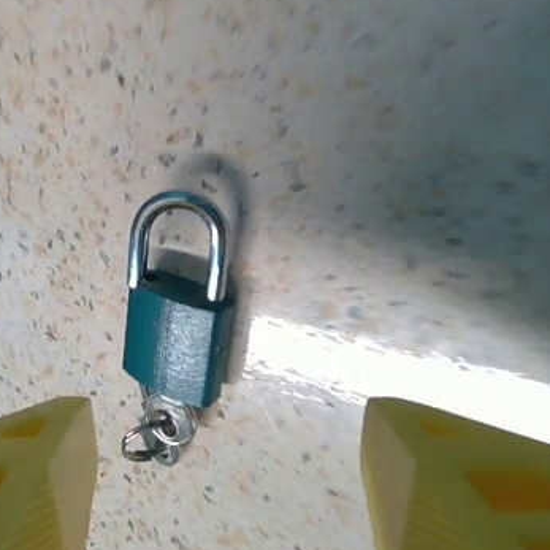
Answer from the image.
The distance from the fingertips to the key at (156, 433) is 7 cm.
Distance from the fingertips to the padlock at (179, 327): 4 cm.
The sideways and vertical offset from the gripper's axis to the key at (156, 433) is 2 cm to the left and 5 cm down.
